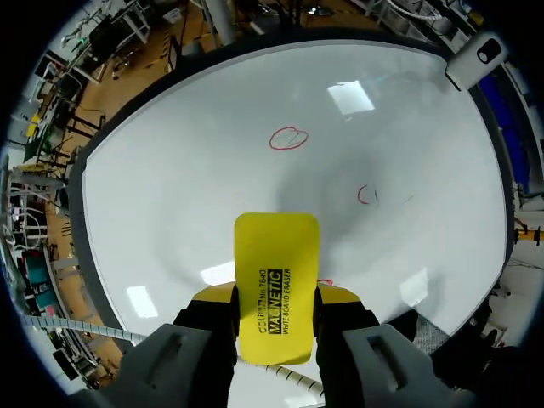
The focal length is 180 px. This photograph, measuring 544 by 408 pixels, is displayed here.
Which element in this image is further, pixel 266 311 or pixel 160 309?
pixel 160 309

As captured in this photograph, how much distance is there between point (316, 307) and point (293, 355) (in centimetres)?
3.8

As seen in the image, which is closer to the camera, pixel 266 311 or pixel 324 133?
pixel 266 311

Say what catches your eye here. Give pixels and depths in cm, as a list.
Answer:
- eraser [275, 280]: 8.8 cm

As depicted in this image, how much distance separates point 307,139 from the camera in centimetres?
17.3

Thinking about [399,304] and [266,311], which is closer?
[266,311]

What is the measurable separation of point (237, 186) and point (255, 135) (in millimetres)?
57

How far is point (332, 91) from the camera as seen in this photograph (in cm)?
17.3

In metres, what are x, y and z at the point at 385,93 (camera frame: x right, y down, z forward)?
(0.146, -0.153, 0.169)

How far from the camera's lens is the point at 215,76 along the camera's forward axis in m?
0.182

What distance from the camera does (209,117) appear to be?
180 millimetres

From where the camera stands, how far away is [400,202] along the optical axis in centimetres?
16.6

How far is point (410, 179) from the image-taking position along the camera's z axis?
16.6 cm

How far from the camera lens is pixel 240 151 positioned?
17.6 centimetres

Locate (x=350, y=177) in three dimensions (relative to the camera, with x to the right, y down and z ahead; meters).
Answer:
(0.076, -0.031, 0.170)

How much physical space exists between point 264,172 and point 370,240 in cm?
13.0

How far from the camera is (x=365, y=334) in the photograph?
0.159 feet

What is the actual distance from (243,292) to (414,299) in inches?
8.89
